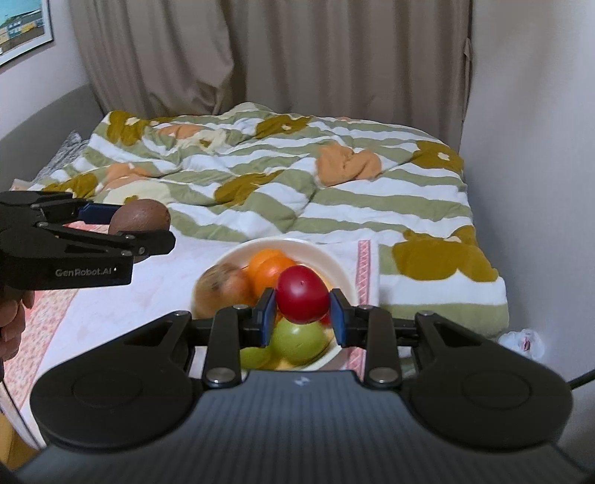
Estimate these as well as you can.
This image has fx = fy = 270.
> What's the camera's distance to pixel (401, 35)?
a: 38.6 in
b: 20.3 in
a
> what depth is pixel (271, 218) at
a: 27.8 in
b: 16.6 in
a
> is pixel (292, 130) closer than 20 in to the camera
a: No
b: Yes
a
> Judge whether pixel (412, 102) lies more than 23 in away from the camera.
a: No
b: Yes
b
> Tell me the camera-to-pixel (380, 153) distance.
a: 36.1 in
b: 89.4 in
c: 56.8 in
a
